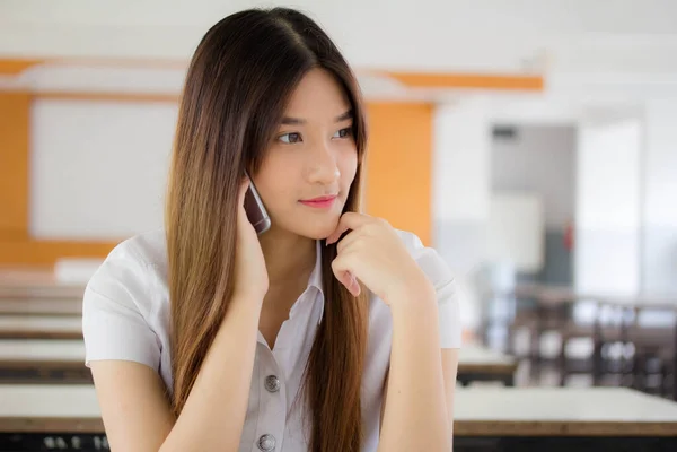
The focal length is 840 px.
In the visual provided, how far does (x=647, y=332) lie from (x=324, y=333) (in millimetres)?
5396

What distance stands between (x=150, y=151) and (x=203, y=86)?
27.3 feet

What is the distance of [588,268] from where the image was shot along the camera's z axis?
11.2m

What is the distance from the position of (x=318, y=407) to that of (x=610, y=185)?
10083 millimetres

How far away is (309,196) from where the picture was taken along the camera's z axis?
1.43 m

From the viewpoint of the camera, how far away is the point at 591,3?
608 centimetres

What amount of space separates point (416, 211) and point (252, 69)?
8290 mm

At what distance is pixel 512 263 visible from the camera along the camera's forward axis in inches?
501

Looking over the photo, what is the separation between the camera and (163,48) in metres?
6.30

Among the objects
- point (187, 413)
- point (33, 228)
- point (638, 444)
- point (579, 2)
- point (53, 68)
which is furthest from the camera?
point (33, 228)

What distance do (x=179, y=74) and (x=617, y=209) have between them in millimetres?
6239

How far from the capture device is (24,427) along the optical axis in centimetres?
180

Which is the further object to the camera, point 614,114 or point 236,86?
point 614,114

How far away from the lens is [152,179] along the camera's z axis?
953 cm

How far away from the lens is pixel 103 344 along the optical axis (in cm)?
138

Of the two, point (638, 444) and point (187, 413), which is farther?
point (638, 444)

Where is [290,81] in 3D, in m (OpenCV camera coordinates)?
(-0.08, -0.24, 1.38)

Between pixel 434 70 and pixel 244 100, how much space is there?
5.41m

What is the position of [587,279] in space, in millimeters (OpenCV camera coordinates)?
(3316, 714, 11164)

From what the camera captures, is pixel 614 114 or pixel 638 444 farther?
pixel 614 114

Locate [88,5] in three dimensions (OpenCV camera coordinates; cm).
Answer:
(-177, -156, 594)

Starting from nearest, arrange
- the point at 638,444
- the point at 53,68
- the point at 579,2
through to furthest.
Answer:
the point at 638,444
the point at 579,2
the point at 53,68

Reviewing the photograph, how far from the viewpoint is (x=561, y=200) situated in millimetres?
13281
